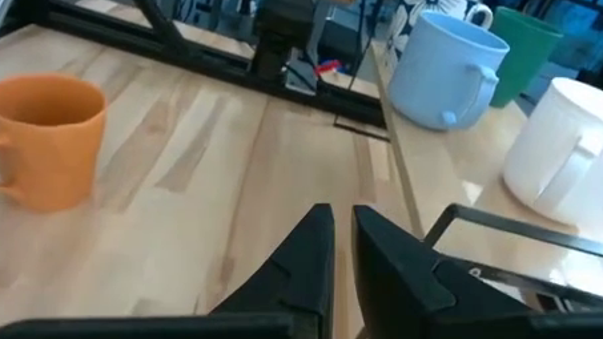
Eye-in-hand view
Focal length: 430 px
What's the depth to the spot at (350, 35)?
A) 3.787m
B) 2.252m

B) 2.252m

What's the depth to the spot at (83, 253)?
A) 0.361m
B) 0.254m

A) 0.361m

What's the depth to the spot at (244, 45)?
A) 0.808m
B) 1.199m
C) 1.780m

A) 0.808m

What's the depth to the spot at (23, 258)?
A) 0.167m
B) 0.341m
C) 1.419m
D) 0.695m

B) 0.341m

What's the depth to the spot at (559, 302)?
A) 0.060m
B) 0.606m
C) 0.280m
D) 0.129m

C) 0.280m

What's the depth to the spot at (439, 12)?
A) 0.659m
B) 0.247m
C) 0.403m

C) 0.403m

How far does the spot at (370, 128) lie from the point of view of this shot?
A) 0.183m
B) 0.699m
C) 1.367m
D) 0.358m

B) 0.699m

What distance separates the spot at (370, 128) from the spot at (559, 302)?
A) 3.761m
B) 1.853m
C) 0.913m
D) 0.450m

D) 0.450m

